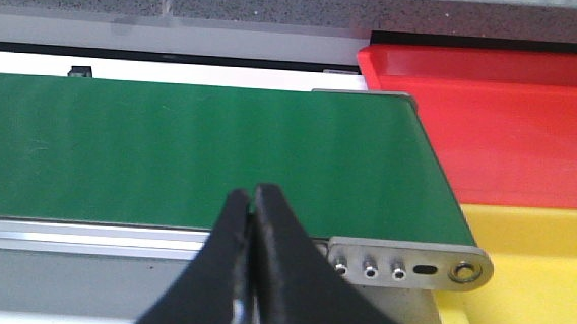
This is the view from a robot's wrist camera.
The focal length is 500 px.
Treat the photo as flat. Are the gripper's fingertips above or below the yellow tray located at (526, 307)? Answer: above
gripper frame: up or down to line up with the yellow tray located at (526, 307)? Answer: down
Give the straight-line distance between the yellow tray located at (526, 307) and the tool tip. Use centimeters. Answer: 26.5 centimetres
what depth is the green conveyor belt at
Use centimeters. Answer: 30.5 centimetres
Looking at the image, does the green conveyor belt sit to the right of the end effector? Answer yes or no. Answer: no
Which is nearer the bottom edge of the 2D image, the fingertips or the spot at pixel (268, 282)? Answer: the spot at pixel (268, 282)
